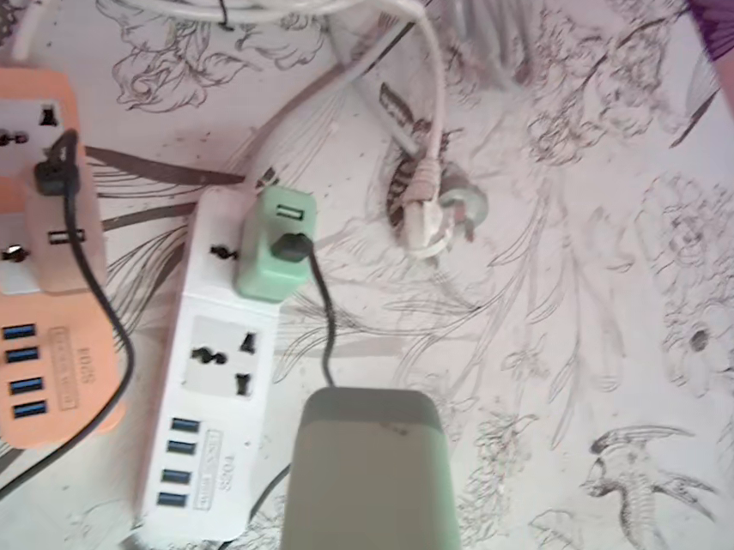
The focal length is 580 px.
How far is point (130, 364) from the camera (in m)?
0.26
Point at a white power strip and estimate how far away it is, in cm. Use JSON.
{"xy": [197, 498], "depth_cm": 26.5}
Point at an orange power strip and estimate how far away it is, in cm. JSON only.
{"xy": [47, 334], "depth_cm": 24.9}
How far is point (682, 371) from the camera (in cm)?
46.3
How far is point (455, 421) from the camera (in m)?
0.36
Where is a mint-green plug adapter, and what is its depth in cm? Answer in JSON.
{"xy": [270, 276], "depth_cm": 25.0}
